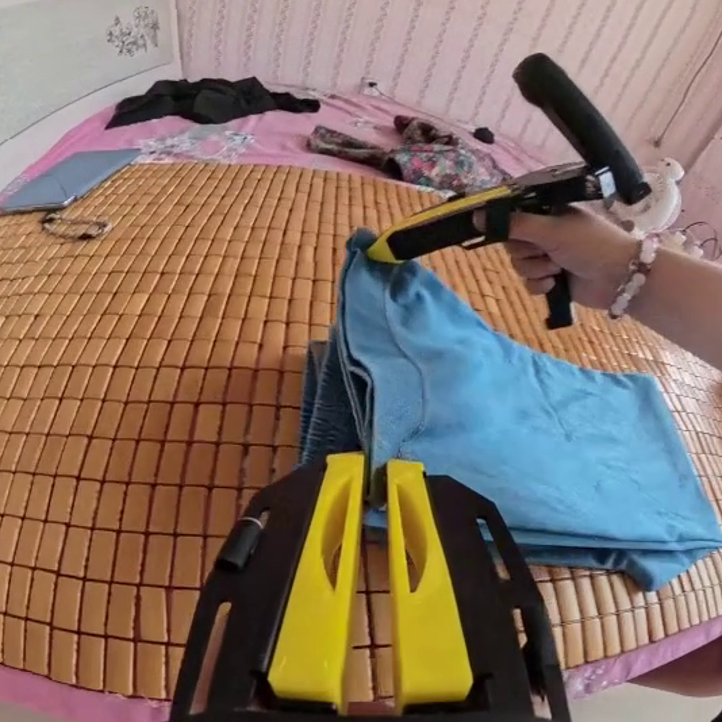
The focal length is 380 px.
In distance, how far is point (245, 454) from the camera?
0.280 metres

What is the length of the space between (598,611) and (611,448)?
0.179m

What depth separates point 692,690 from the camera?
296mm

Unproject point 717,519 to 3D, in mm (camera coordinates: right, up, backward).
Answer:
(448, -167, -315)

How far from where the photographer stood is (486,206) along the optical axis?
0.818 feet

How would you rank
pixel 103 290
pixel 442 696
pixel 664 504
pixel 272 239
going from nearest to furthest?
pixel 442 696 → pixel 664 504 → pixel 103 290 → pixel 272 239

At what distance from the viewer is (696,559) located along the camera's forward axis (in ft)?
0.902

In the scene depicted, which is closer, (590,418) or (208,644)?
(208,644)

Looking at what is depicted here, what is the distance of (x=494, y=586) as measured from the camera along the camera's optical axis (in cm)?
6.8

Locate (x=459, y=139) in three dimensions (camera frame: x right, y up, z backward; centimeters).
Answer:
(20.0, 49.3, -76.5)

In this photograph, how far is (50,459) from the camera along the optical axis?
24.2 cm

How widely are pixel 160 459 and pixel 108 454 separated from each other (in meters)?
0.045

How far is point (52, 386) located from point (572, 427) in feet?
1.657

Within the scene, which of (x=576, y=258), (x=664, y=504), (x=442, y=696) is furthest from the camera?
(x=664, y=504)

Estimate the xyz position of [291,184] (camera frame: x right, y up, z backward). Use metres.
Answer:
(-0.119, 0.307, -0.632)

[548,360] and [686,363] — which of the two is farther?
[686,363]

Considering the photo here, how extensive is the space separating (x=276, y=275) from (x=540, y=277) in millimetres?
285

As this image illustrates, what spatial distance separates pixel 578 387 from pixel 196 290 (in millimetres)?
437

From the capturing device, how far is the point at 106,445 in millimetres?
261

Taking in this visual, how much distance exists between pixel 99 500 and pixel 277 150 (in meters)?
0.757

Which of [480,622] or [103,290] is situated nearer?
[480,622]

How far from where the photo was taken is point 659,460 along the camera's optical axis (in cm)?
35.6

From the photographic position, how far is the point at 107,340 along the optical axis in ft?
1.103
